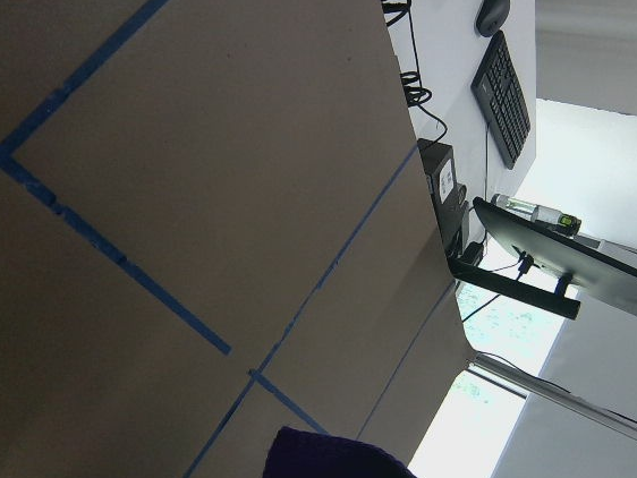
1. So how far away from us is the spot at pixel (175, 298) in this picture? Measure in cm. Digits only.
49
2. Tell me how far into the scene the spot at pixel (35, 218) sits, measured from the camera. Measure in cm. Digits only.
37
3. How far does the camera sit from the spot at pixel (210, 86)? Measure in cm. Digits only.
45
